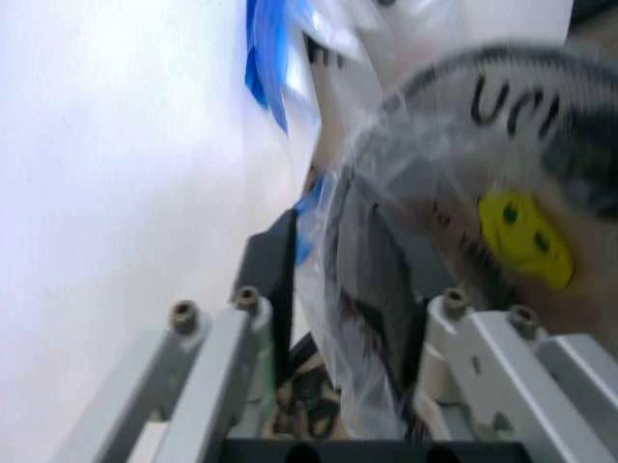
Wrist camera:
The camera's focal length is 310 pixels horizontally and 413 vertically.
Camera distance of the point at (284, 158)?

41.7 cm

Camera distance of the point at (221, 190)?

39.2 cm

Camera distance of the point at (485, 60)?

20.6 cm

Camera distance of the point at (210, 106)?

34.5 cm

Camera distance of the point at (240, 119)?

36.7 cm

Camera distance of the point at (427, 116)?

21.5 cm

